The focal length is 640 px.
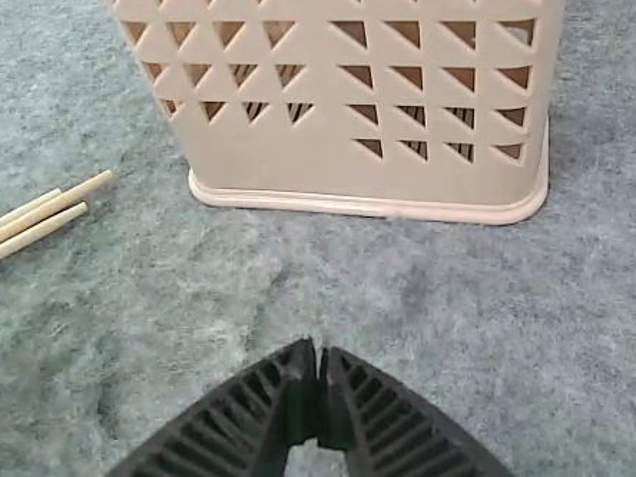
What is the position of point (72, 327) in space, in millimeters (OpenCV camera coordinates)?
(-86, 31, 236)

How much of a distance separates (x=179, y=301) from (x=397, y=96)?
10.5 centimetres

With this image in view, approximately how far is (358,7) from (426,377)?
111mm

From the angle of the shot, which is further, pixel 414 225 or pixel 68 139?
pixel 68 139

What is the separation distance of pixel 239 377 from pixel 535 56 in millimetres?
121

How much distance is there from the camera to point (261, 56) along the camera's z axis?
0.200 m

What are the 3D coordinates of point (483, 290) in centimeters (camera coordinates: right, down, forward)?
(5.6, 1.7, 21.5)

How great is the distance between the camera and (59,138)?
304mm

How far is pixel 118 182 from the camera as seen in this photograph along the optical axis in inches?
10.98

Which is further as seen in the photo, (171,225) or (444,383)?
(171,225)

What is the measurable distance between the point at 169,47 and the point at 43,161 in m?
0.119

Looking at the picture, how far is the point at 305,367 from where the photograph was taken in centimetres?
12.8

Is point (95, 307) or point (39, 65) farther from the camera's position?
point (39, 65)

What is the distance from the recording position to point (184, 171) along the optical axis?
0.277m

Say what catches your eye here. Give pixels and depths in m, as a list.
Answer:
- loose chopsticks [13,227]: 0.268 m
- basket [364,33]: 0.184 m

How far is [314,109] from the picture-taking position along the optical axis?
21.2 cm

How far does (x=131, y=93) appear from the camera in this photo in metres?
0.316

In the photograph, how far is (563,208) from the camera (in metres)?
0.230
